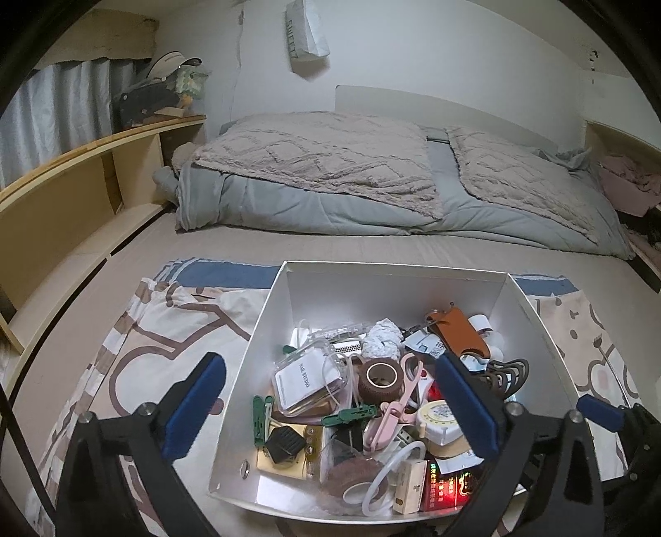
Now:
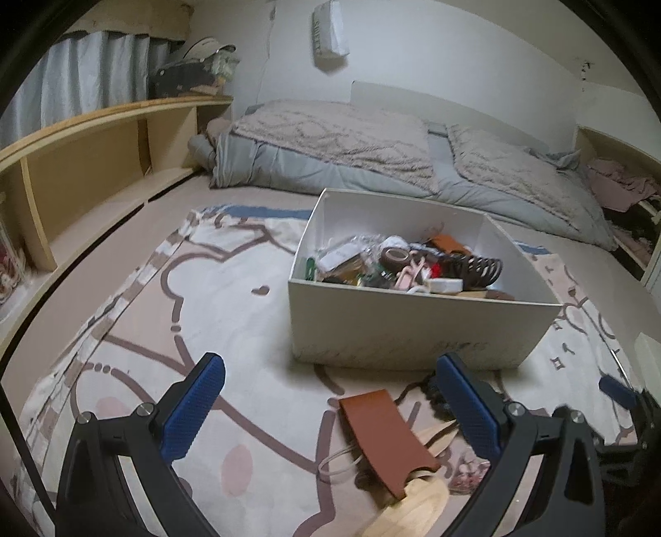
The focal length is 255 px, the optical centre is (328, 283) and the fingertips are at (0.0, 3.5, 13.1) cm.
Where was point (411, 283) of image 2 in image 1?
[398, 425]
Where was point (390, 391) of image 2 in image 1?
out of view
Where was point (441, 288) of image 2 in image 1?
[438, 439]
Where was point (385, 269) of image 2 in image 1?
[365, 400]
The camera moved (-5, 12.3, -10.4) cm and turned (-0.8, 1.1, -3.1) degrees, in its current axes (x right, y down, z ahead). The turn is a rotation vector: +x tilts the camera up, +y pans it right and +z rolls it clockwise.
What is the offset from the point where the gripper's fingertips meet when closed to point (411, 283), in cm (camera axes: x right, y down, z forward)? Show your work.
Same point in image 1: (398, 425)
Lens distortion: too large to triangulate
Estimated depth ≈ 30.0 cm
Right of the camera ≈ 10.2 cm
Down from the camera ≈ 0.1 cm
Offset = (right, down, depth) − fingertips = (10.2, 0.1, 30.0) − (0.0, 3.5, 13.1) = (10.2, -3.4, 16.9) cm
Between the fingers? no
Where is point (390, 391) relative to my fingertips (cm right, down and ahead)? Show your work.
Same point in image 1: out of view, so can't triangulate
Estimated depth ≈ 24.0 cm
Right of the camera ≈ 6.4 cm
Down from the camera ≈ 11.1 cm
Offset = (right, down, depth) − fingertips = (6.4, 11.1, 24.0) − (0.0, 3.5, 13.1) = (6.4, 7.6, 10.9) cm
Between the fingers? no
